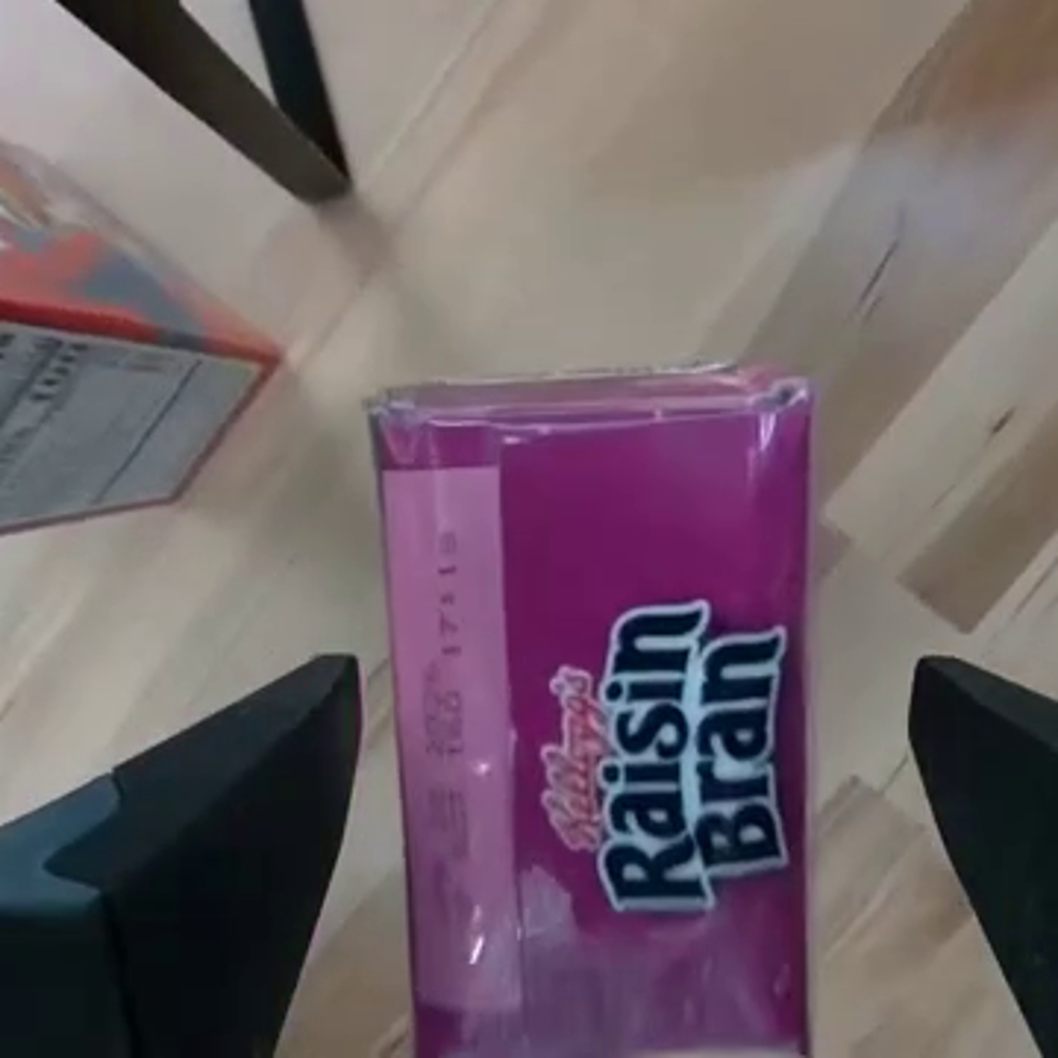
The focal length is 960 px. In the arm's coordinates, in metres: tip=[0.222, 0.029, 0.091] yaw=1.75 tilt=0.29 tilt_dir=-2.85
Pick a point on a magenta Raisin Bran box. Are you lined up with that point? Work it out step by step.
Magenta Raisin Bran box: pixel (601, 692)
Spot straight below the gripper: (650, 703)
Offset right in the image ≈ -0.005 m
Offset up in the image ≈ 0.006 m
Image right, in the arm's axes = (cos(yaw), sin(yaw)) = (cos(1.75), sin(1.75)) = (-0.178, 0.984)
Image up, in the arm's axes = (-sin(yaw), cos(yaw)) = (-0.984, -0.178)
Move = offset right × image right + offset up × image up = -0.005 × (-0.178, 0.984) + 0.006 × (-0.984, -0.178) = (-0.005, -0.006) m
New position = tip + move = (0.222, 0.029) + (-0.005, -0.006) = (0.217, 0.023) m
Distance to move = √((-0.005)² + (-0.006)²) = 0.008 m
Lined up (within 0.02 m)? 0.008 < 0.02, so yes
